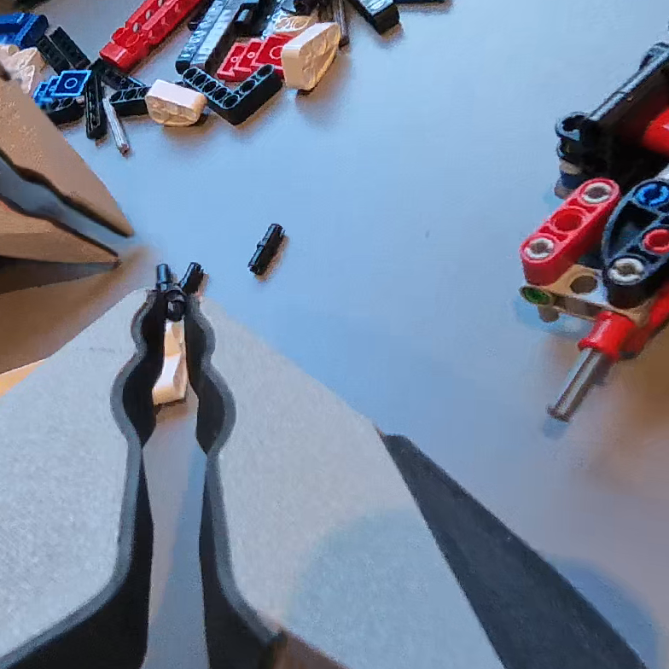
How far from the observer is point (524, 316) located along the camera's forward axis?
17.8 cm

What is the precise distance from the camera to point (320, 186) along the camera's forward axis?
22.2cm

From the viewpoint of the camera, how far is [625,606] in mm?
140

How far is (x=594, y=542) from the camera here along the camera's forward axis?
14.7cm

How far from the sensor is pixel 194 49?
0.275 meters

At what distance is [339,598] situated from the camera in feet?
0.241

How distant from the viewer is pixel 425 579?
0.078 meters

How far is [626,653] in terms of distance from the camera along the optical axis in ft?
0.245

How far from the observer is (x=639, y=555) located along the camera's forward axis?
14.4 centimetres
